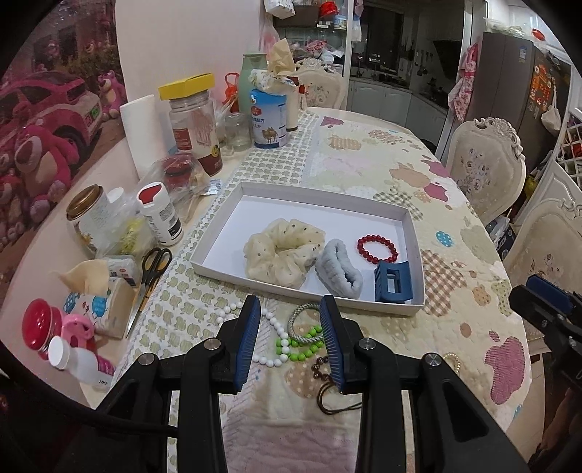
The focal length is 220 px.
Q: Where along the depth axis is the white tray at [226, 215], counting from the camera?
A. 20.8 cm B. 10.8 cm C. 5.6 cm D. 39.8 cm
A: D
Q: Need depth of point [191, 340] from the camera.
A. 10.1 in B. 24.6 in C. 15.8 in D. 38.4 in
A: A
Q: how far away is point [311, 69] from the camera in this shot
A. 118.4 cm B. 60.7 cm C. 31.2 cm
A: A
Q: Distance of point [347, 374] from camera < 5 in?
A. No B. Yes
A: B
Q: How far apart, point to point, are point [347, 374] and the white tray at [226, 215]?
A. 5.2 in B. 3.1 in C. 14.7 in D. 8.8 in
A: C
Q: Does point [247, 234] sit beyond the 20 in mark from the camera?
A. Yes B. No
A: B
